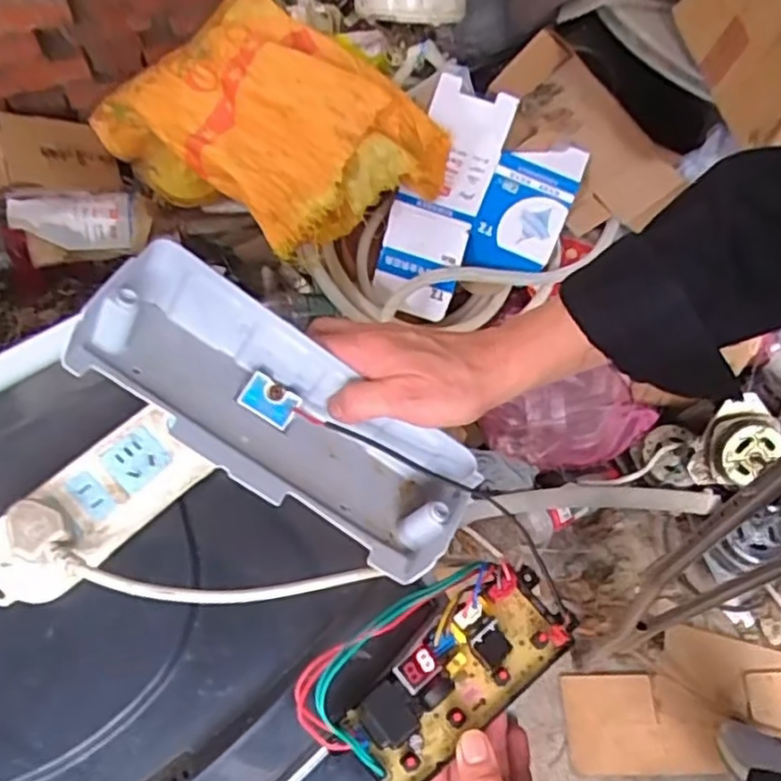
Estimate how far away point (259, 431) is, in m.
0.415
